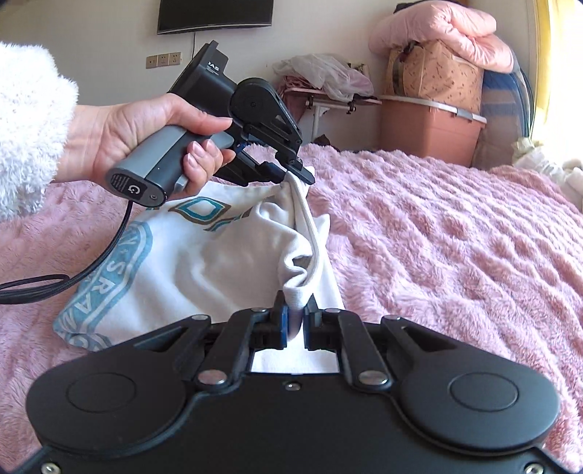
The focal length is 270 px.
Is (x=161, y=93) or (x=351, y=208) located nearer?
(x=351, y=208)

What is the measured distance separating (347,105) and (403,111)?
0.342 metres

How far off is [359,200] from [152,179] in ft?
1.221

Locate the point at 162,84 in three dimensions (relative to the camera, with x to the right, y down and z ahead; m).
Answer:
(-0.855, -0.996, 1.446)

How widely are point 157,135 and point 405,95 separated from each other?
1.399 meters

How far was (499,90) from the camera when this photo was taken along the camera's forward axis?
0.944 metres

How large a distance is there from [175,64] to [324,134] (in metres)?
1.095

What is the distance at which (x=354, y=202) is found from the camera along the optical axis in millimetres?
437

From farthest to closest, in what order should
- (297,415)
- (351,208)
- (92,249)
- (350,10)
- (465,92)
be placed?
(350,10)
(465,92)
(351,208)
(92,249)
(297,415)

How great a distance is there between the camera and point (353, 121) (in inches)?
62.31

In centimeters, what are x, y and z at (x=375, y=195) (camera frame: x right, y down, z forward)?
(15.0, -7.1, 46.8)

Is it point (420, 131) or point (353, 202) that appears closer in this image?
point (353, 202)

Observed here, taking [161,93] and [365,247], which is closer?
[365,247]

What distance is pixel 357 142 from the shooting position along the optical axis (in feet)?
5.392

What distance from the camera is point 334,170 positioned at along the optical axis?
63.2 centimetres

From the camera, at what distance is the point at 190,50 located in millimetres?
1359

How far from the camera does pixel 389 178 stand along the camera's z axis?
0.637 meters

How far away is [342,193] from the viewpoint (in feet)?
1.536

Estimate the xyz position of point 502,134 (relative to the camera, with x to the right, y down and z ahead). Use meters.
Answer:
(1.077, -0.512, 1.002)

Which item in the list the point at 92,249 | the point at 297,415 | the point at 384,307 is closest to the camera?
the point at 297,415

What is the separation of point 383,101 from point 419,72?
1.365 feet

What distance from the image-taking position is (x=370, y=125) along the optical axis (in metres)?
1.604

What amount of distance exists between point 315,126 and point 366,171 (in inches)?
36.40
